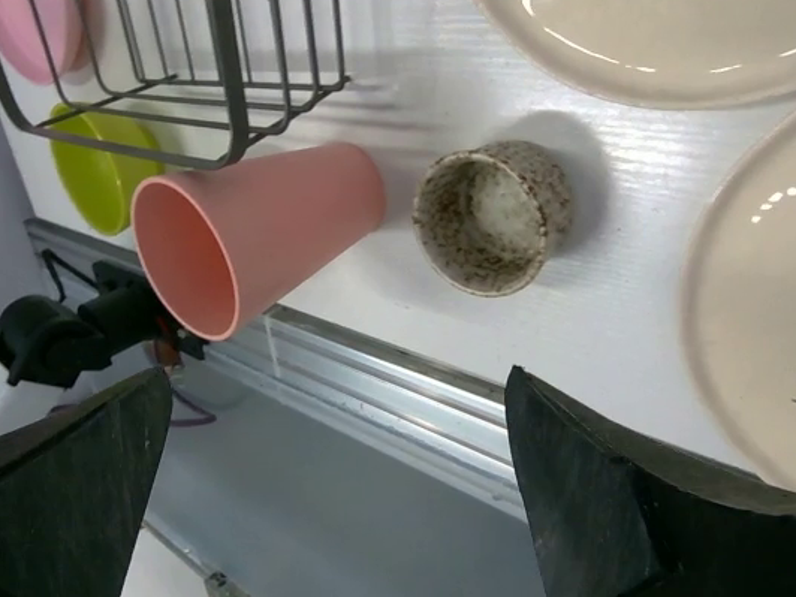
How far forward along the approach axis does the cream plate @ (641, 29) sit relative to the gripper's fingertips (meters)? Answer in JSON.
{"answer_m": 0.150}
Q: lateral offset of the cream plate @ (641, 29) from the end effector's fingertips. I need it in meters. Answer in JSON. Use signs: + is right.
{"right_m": 0.115}
